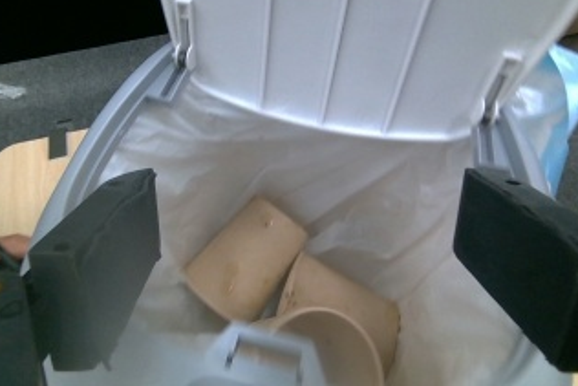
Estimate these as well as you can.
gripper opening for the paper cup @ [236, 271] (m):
0.056
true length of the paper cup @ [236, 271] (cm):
8.4
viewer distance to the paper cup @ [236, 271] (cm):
28.0
